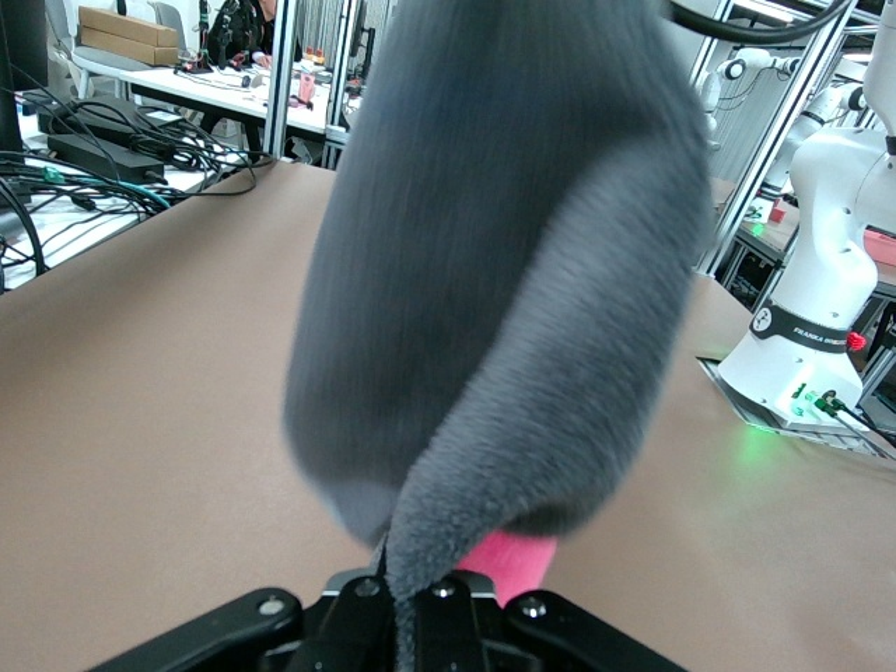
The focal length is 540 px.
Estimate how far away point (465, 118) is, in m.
0.118
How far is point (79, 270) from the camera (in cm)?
67.2
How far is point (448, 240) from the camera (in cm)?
12.9
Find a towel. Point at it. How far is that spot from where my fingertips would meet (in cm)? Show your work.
Where the fingertips would meet: pixel (418, 547), depth ≈ 16.4 cm
Towel: pixel (504, 280), depth ≈ 13.1 cm
Forward = object depth − fingertip depth = 13.1 − 16.4 = -3.3 cm
Right of the fingertips ≈ 2.3 cm
Down from the fingertips ≈ -7.7 cm
Straight-line distance = √(forward² + right² + down²) = √((-3.3)² + 2.3² + (-7.7)²) = 8.7 cm
